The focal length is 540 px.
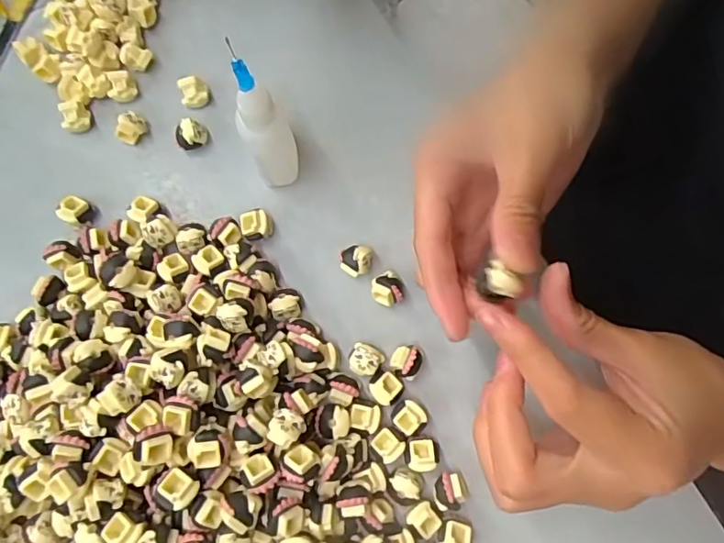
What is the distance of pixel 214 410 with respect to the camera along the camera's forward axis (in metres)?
0.240

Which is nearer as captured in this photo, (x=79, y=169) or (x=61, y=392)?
(x=61, y=392)

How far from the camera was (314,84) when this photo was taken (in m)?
0.313

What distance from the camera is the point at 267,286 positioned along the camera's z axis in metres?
0.272

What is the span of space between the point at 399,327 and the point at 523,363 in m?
0.094

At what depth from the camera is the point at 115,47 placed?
303 mm

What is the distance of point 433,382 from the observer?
271 mm

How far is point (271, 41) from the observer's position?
1.043 feet

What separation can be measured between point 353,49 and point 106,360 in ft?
0.712

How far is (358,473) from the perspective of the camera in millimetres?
249

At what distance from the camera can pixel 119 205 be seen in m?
0.294

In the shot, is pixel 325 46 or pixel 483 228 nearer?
pixel 483 228

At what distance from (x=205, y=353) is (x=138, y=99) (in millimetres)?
161

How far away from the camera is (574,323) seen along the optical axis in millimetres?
205

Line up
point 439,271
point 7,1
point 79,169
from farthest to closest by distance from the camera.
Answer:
point 7,1, point 79,169, point 439,271

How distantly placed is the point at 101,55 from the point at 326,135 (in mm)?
133

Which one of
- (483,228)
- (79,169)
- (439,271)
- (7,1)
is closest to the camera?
(439,271)

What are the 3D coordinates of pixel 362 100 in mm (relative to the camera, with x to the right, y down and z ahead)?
(0, -99, 310)

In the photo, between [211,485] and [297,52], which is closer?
[211,485]

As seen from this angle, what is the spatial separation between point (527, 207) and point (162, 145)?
0.668 feet

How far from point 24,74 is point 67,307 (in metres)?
0.145

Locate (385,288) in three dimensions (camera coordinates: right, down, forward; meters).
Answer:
(0.012, 0.008, 0.266)

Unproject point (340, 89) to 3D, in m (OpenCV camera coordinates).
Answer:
(-0.012, -0.107, 0.313)
